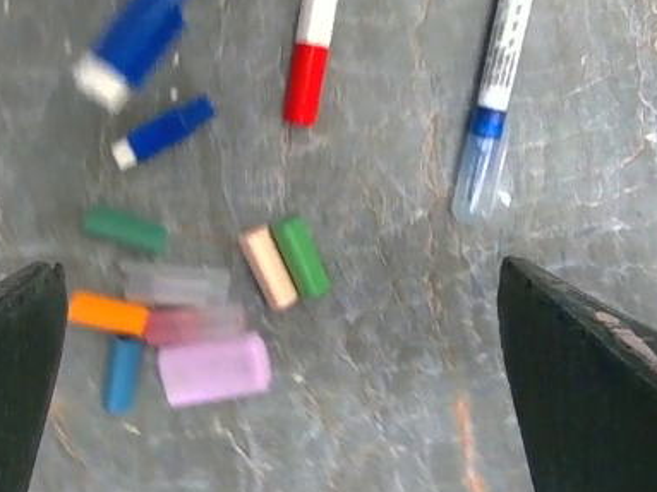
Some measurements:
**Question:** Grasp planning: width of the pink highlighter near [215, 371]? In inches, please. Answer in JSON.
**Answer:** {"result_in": 0.9}

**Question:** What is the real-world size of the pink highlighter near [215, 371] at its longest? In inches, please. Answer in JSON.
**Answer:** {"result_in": 1.6}

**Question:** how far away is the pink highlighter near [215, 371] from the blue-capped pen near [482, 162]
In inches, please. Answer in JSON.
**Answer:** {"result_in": 5.0}

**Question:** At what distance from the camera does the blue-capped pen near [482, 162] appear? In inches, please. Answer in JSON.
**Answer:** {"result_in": 10.7}

